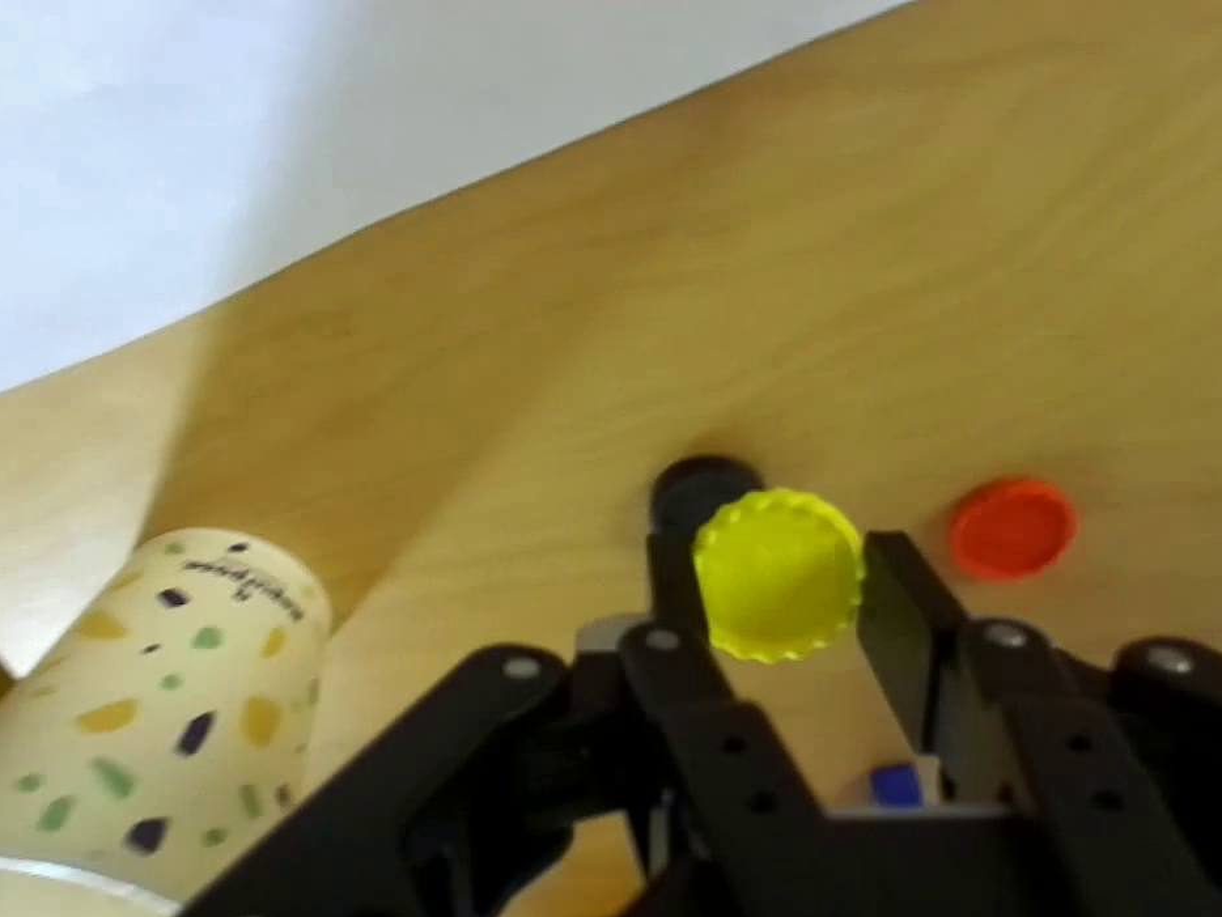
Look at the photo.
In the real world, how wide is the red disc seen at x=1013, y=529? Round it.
3cm
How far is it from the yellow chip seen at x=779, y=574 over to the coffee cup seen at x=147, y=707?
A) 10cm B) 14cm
B
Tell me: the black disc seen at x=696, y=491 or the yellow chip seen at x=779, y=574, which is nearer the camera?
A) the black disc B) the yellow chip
B
